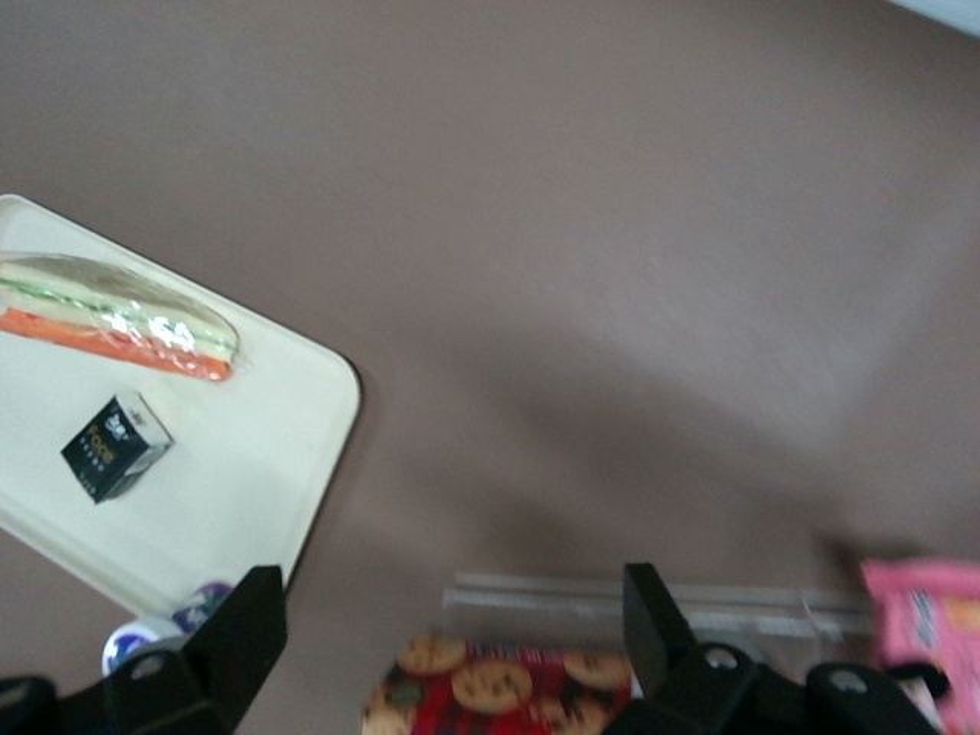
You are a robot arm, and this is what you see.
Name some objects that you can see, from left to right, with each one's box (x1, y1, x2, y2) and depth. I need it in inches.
white tray: [0, 194, 360, 616]; 18.1 in
wrapped sandwich: [0, 254, 239, 381]; 16.2 in
small black box: [61, 392, 173, 504]; 18.2 in
white and purple bottle: [101, 582, 233, 675]; 15.3 in
red cookie package: [361, 635, 632, 735]; 13.3 in
pink snack bag: [862, 559, 980, 735]; 11.6 in

